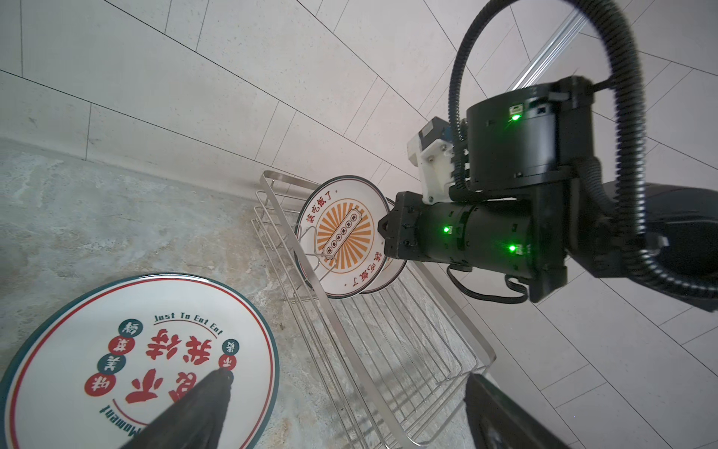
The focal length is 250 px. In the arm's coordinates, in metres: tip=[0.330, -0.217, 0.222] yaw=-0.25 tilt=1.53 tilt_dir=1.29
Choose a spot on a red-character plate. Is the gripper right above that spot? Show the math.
Red-character plate: at (135, 350)
Going straight down, the gripper lands: below the picture
Gap right in the picture: about -0.107 m
Gap up in the picture: about 0.102 m
Picture right, in the arm's axes = (cos(yaw), sin(yaw)) = (cos(-0.25), sin(-0.25)) = (0.969, -0.247)
Picture up, in the arm's axes = (-sin(yaw), cos(yaw)) = (0.247, 0.969)
Move = gap right * picture right + gap up * picture up = -0.107 * (0.969, -0.247) + 0.102 * (0.247, 0.969) = (-0.078, 0.125) m
Target = tip + move = (0.330, -0.217) + (-0.078, 0.125) = (0.252, -0.092) m
Distance to move = sqrt((-0.078)^2 + 0.125^2) = 0.147 m
Lined up (within 0.02 m)? 0.147 >= 0.02, so no
